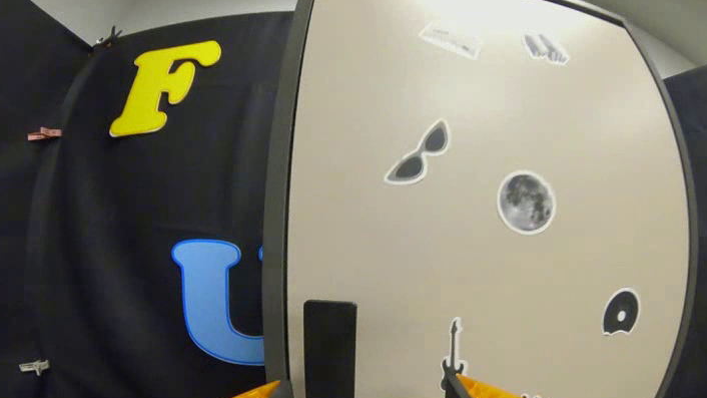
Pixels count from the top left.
Quick one: depth of the point at (x=533, y=308) in centimeters?
18.9 cm
Give me the range from the camera to the dark vertical handle near (x=329, y=382). Answer in centimeters.
17.7 cm
So how far away from us is the point at (x=505, y=119) in this picture in centimeters?
22.0 cm
What depth does the camera see the point at (x=340, y=154) at in centimeters?
22.0 cm
The point at (x=582, y=376) is how far from the camera in centimeters?
17.2 cm
How far off is the point at (x=450, y=158) from whoever took this picture in centimeters?
21.5 cm
